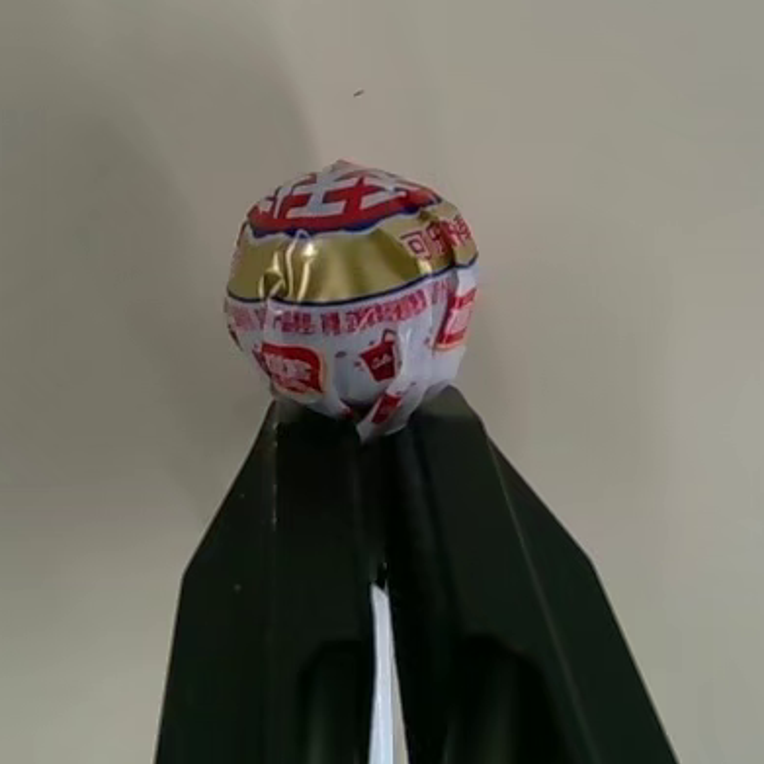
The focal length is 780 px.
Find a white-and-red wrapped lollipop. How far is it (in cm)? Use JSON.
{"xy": [350, 323], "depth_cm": 7.3}
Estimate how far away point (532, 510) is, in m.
0.069
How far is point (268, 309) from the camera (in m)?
0.076
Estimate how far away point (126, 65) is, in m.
0.096
